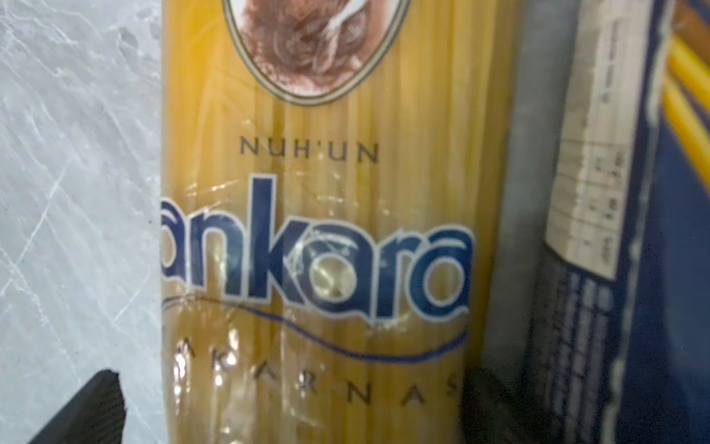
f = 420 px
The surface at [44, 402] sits 14.2 centimetres from the camera.
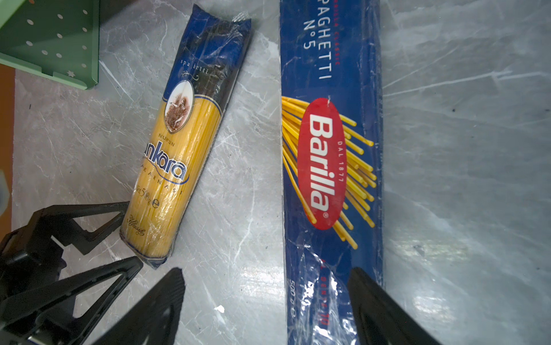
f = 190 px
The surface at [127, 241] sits 23.0 centimetres from the camera.
